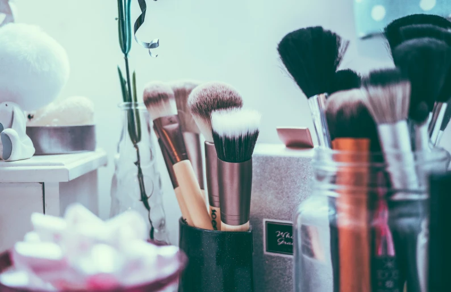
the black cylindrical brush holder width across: 0.06 metres
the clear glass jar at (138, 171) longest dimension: 0.15 metres
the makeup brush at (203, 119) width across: 0.04 metres
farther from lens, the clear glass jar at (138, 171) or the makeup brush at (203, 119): the clear glass jar
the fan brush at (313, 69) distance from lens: 0.46 metres
